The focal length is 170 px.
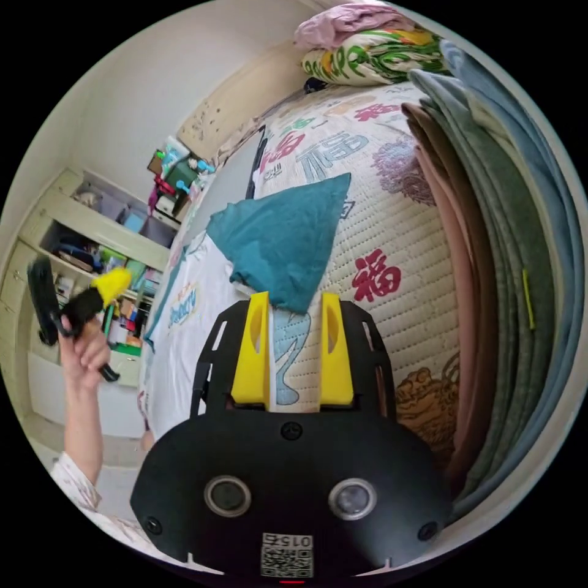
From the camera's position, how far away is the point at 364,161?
0.236 m

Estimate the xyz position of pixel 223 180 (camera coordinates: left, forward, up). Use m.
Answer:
(0.387, 0.748, 0.626)

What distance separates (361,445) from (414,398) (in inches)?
4.90

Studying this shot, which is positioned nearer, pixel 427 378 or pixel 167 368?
pixel 427 378

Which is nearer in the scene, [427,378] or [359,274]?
[427,378]

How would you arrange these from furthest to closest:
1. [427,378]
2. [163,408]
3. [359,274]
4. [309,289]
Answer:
[163,408]
[309,289]
[359,274]
[427,378]

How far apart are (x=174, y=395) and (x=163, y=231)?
11.508ft

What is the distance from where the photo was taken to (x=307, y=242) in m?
0.244

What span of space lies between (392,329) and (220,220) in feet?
1.624

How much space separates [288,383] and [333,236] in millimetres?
201

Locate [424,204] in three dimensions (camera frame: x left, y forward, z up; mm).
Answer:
(-158, 159, 116)

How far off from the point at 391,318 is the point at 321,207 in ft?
0.653

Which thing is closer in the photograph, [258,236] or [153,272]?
[258,236]

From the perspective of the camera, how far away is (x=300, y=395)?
0.185 meters

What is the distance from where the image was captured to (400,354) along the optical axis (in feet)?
0.449

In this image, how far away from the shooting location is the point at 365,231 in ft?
0.648

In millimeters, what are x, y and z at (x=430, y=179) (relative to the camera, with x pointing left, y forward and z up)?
(-174, 149, 154)

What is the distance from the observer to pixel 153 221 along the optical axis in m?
2.349

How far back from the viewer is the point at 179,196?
5.645ft

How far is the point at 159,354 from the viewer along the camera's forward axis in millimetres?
476

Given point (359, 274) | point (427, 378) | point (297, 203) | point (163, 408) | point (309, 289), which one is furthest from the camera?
point (163, 408)

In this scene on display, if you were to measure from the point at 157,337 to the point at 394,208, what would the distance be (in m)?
0.812

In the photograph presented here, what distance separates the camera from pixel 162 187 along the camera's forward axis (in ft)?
5.036
